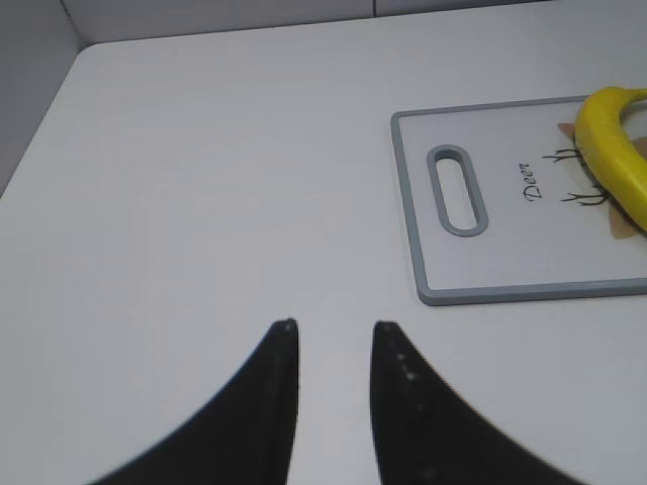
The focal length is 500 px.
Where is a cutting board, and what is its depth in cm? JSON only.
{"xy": [544, 236], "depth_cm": 40.1}
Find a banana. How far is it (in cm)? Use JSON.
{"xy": [612, 157], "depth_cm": 40.5}
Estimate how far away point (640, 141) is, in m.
0.458
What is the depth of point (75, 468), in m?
0.322
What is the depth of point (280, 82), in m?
0.572
